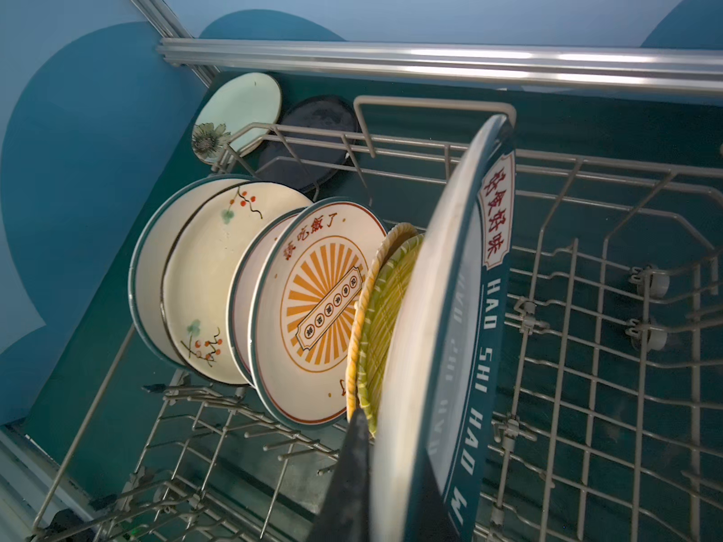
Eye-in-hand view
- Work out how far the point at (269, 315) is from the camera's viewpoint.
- It's roughly 24.5 centimetres from the lens.
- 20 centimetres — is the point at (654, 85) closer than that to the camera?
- No
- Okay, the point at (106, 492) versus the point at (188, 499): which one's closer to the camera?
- It's the point at (188, 499).
